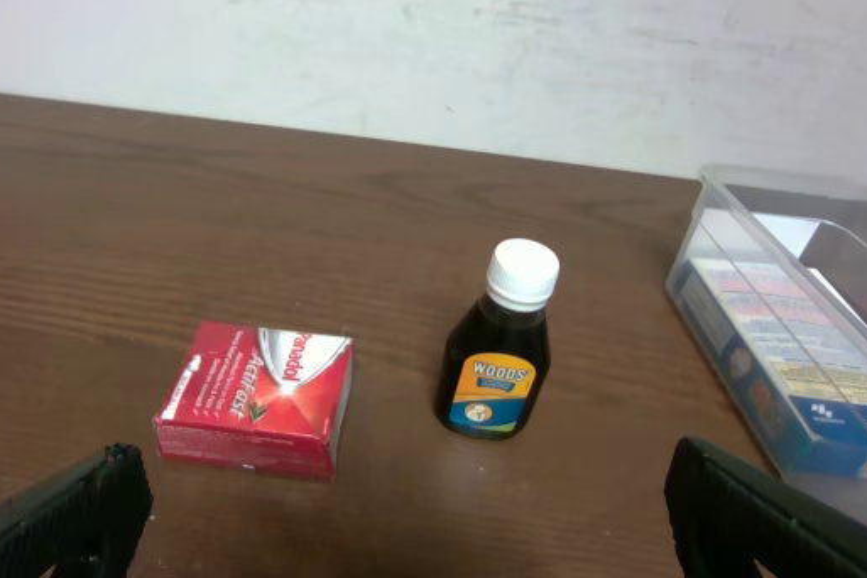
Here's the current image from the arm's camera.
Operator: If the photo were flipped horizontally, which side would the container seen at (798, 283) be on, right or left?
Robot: left
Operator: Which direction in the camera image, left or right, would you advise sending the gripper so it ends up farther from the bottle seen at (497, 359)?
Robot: left
